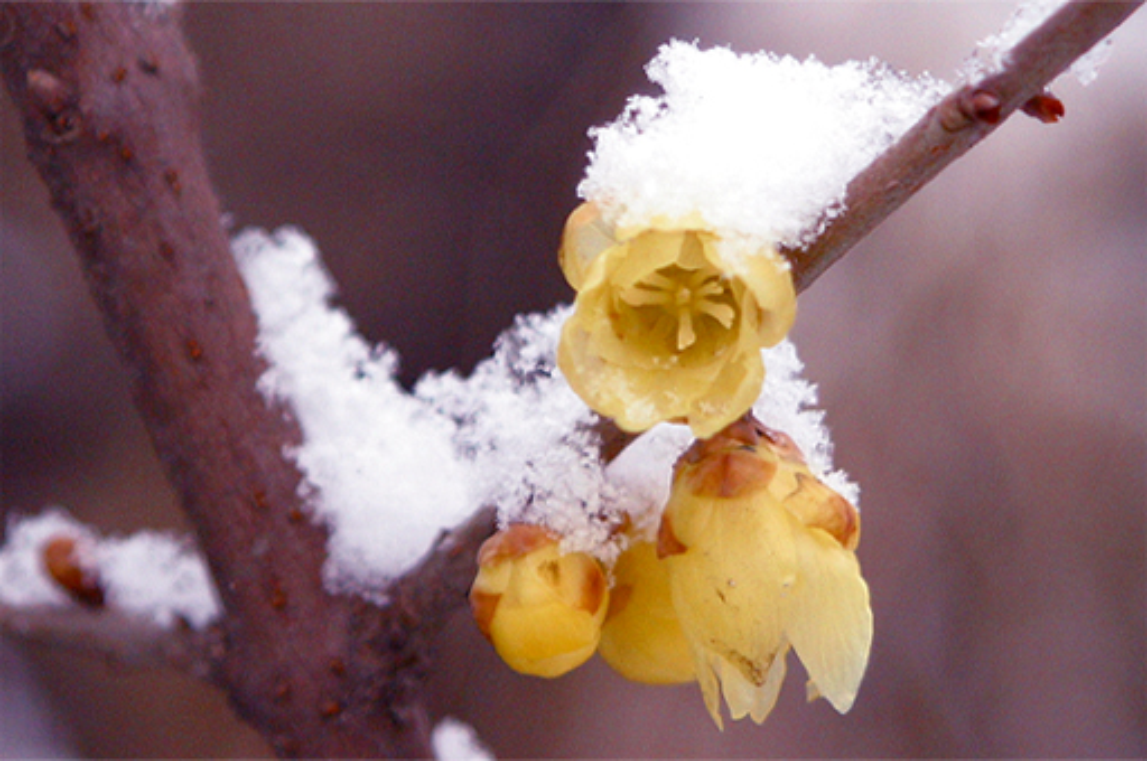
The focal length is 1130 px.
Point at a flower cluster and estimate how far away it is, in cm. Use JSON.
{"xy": [700, 585], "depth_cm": 9.5}
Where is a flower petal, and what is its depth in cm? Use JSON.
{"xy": [830, 616], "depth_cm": 9.7}
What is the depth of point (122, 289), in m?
0.128
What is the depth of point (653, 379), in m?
0.093
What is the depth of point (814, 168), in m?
0.091
